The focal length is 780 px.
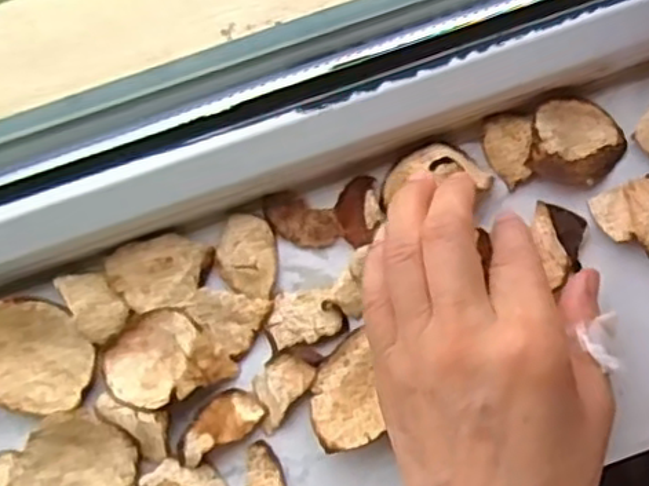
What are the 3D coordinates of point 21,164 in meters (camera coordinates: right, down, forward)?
(-0.121, -0.034, 0.365)

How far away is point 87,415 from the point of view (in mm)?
363

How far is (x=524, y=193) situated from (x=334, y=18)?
11.6 cm

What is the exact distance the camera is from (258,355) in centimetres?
35.8

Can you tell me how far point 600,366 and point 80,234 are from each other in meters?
0.225

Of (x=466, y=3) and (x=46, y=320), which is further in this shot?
(x=46, y=320)

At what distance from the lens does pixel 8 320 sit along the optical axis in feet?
1.239

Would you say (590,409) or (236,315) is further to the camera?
(236,315)

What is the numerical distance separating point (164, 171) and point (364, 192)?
83 millimetres

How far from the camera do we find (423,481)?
27.5 cm

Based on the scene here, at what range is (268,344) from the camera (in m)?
0.358

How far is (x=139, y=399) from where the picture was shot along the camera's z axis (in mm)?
353

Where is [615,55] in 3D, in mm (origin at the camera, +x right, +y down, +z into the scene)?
(124, -81, 314)

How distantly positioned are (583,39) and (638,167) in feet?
0.202

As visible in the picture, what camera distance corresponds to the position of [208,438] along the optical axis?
1.139ft

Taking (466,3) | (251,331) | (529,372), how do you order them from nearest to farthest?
(529,372), (466,3), (251,331)

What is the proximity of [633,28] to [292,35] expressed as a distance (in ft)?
0.493

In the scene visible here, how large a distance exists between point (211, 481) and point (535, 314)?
16.6 centimetres

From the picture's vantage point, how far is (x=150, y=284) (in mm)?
371

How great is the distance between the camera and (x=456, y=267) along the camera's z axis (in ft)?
0.873

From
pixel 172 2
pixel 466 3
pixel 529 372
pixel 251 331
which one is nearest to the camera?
pixel 529 372

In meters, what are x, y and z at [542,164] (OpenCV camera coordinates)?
(0.093, -0.034, 0.324)

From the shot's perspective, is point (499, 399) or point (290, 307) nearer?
point (499, 399)
